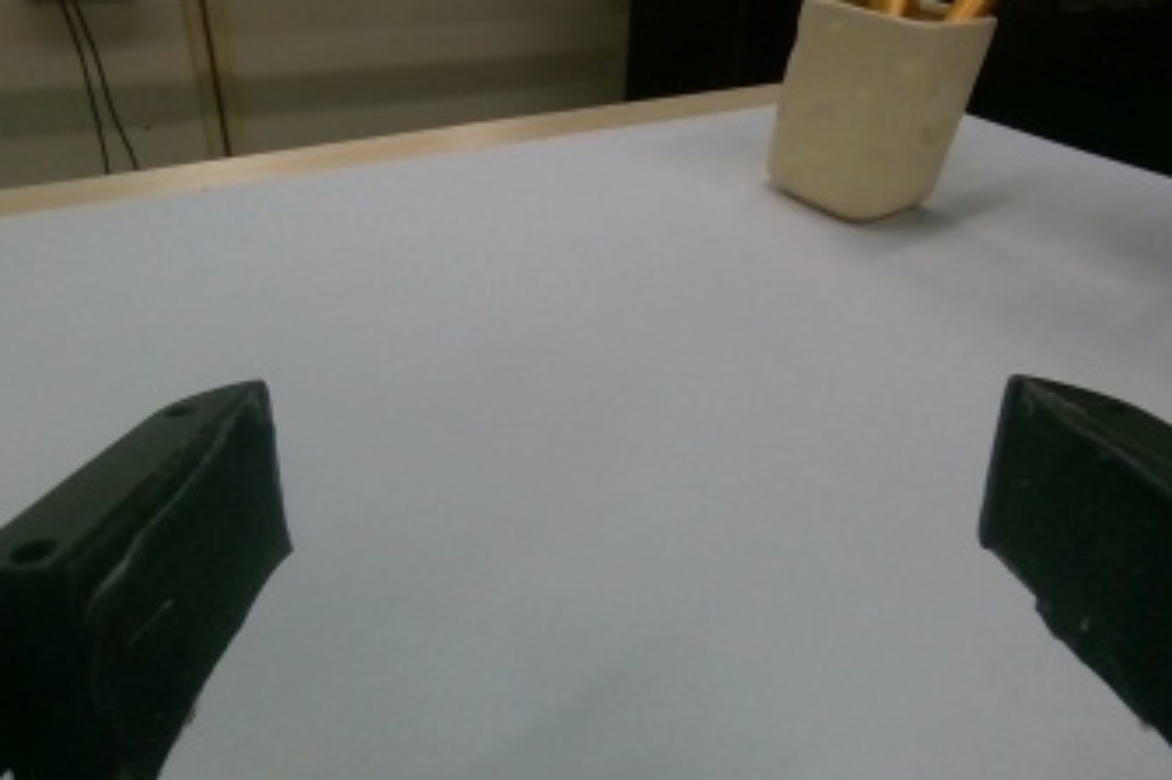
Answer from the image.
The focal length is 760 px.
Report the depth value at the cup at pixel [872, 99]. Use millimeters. I'd estimate 391 mm.
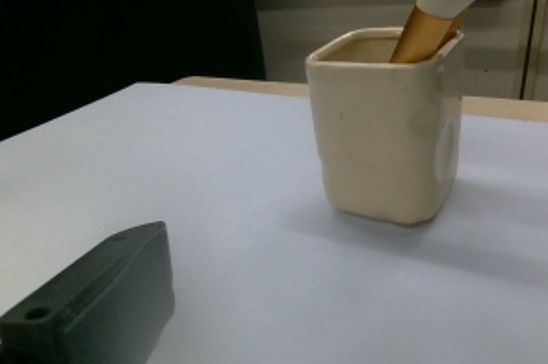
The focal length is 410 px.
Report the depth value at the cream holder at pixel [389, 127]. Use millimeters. I'd estimate 227 mm.
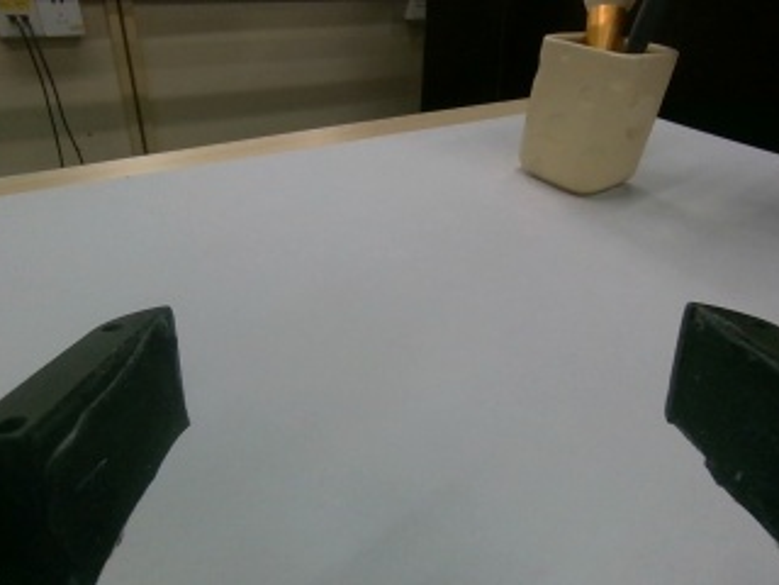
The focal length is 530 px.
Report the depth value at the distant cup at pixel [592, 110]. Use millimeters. I'd estimate 391 mm.
